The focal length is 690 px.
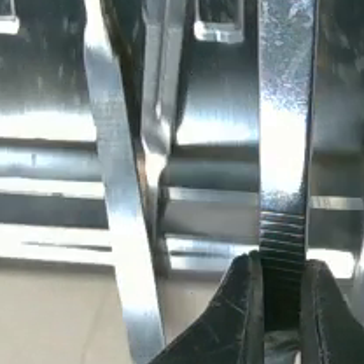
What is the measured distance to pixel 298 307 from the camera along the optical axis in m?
0.129

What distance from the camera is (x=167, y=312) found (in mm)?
211

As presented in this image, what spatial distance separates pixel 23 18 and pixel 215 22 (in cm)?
5.1

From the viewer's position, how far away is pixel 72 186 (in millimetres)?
203

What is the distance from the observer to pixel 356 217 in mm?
185

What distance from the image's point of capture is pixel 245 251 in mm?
196

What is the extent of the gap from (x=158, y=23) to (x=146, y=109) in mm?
23

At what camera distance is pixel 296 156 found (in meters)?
0.127

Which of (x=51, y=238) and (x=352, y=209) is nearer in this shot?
(x=352, y=209)

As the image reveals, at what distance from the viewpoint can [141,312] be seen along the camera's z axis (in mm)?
204

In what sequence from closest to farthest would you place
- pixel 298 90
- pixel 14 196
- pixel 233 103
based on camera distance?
pixel 298 90, pixel 233 103, pixel 14 196

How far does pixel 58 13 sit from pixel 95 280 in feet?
0.266

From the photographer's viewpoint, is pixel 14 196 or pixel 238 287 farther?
pixel 14 196

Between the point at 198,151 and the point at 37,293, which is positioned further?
the point at 37,293

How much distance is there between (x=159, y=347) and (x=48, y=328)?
4.3 centimetres

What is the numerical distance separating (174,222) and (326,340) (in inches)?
4.18

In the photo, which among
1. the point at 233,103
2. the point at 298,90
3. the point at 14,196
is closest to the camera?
the point at 298,90

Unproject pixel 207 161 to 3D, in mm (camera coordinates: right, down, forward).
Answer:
(7, -5, 189)

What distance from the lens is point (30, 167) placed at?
0.668ft

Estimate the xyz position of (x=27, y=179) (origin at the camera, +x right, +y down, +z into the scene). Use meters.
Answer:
(-0.043, -0.001, 0.206)

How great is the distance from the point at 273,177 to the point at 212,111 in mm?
56

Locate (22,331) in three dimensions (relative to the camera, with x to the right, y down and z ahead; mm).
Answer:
(-51, 48, 232)

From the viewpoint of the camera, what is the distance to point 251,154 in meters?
0.186
